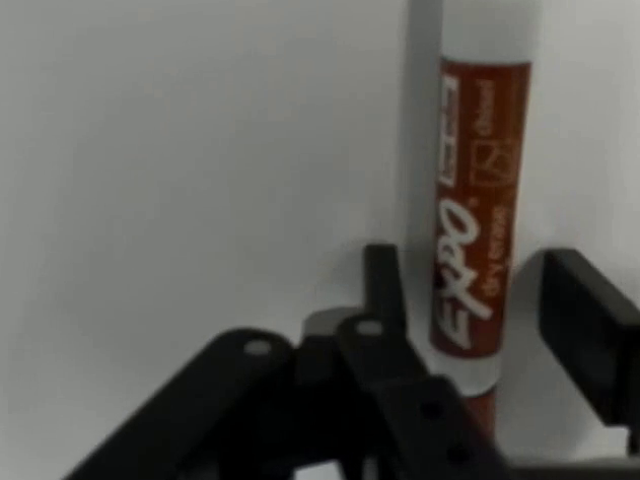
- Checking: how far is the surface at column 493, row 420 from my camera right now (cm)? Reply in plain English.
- The surface at column 493, row 420 appears at a camera distance of 17.3 centimetres.
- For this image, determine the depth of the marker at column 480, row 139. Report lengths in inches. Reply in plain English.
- Along the camera's viewing axis, the marker at column 480, row 139 is 5.5 inches out.
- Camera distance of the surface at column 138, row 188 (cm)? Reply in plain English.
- The surface at column 138, row 188 lies at roughly 17.1 centimetres from the camera.
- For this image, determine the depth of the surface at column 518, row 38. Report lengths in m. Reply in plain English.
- Seen from the camera, the surface at column 518, row 38 lies at a depth of 0.131 metres.
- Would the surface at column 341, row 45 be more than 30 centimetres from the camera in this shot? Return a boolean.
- false
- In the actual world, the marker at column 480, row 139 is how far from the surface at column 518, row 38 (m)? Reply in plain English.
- The segment joining the marker at column 480, row 139 and the surface at column 518, row 38 has a length of 0.020 metres.
